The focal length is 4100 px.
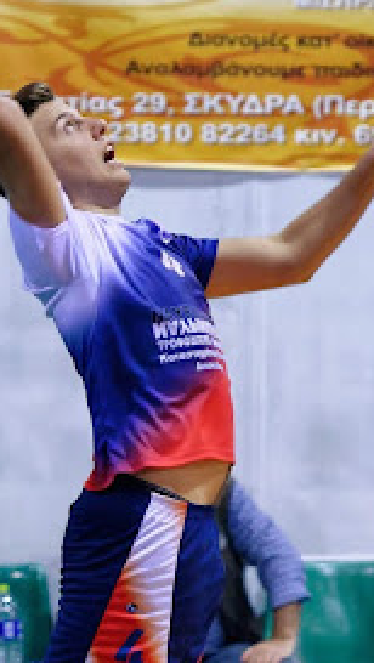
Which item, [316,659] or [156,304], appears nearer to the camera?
[156,304]

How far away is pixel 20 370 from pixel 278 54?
173cm

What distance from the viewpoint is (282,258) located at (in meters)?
9.27

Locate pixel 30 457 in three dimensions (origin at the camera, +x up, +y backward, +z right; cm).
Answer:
(-53, -1722, -66)

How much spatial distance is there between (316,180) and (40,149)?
9085 millimetres

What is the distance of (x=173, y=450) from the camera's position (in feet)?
29.1

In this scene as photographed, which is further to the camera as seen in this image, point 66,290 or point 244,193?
point 244,193

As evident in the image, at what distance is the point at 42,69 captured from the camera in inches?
673

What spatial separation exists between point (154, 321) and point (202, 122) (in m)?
8.47

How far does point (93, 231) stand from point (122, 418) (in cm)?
42

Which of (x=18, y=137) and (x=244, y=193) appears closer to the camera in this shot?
(x=18, y=137)

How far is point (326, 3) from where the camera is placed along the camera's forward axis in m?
17.4

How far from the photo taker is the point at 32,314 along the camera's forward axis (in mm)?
17210

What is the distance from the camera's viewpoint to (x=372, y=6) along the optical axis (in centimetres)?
1743

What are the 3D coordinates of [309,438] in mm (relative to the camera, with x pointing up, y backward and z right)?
(-456, -17486, 523)

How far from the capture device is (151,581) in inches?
343

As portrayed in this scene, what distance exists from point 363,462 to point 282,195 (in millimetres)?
1193

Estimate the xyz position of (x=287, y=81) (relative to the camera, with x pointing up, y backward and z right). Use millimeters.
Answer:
(1058, -17367, 426)

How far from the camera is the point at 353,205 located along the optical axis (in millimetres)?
8983

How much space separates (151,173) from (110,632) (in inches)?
347

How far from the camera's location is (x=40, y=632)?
54.8ft
